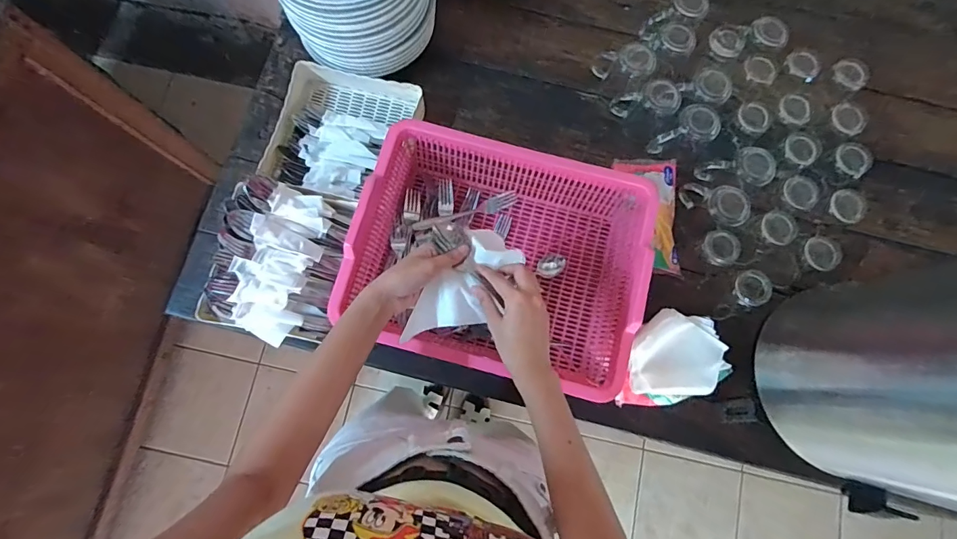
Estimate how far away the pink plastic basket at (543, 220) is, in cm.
62.6
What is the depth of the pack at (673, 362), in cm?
61.4
